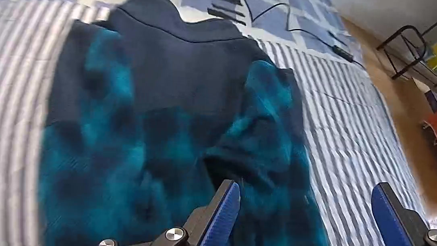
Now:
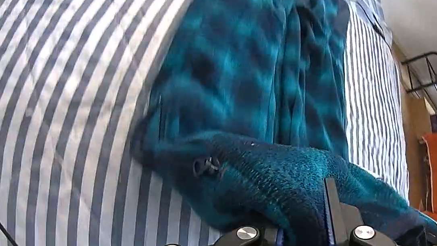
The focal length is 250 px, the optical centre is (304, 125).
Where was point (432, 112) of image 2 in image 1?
[425, 88]
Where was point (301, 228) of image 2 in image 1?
moved
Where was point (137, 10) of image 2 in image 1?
out of view
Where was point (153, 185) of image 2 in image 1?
out of view
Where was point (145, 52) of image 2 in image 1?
out of view
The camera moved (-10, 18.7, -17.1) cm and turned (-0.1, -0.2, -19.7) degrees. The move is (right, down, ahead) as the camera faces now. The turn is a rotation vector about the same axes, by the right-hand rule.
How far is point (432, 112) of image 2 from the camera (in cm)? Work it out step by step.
Same point in image 1: (425, 88)
Lens distortion: too large to triangulate
Depth ≈ 213.9 cm
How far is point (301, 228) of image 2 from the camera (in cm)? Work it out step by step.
Same point in image 1: it moved, so can't triangulate
Depth ≈ 9.1 cm
